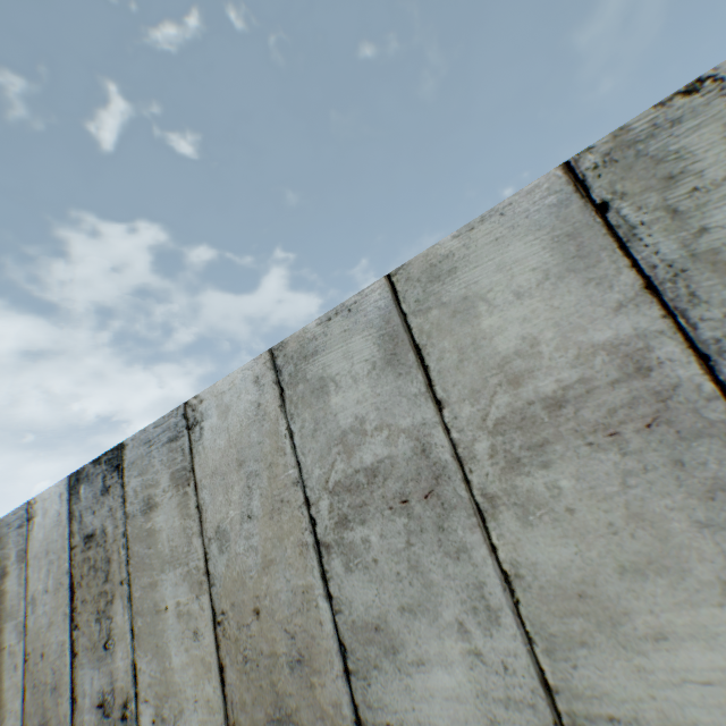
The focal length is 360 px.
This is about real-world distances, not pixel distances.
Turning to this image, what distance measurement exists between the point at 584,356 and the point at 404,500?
1.32 metres

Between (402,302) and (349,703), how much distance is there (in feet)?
8.41

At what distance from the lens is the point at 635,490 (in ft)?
5.55

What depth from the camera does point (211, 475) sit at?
324cm

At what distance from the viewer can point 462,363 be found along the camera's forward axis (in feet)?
7.27

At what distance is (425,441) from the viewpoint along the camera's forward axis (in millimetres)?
2256

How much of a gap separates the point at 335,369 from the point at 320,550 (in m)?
1.28

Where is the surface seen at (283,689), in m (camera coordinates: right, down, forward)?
(-0.55, 2.25, 2.51)

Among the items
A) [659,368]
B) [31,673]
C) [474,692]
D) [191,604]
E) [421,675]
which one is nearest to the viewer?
[659,368]

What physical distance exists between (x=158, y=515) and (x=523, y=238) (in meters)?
3.95

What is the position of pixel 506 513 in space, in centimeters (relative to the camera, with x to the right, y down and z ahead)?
(77, 81, 196)

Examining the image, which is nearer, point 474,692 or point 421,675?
point 474,692

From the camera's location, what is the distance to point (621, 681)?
5.30ft

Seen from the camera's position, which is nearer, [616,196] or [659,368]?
[659,368]

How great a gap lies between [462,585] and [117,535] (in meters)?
3.71

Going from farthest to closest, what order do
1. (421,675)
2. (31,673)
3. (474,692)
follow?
(31,673) > (421,675) > (474,692)

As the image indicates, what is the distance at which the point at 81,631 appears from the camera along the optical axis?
3.94 m

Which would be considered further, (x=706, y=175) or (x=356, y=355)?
(x=356, y=355)

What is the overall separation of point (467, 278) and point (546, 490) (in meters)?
1.29

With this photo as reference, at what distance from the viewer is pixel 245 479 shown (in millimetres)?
3012

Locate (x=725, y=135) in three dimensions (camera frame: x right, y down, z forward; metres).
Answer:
(1.72, -1.08, 1.73)

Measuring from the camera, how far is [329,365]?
108 inches

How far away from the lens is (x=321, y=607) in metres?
2.45
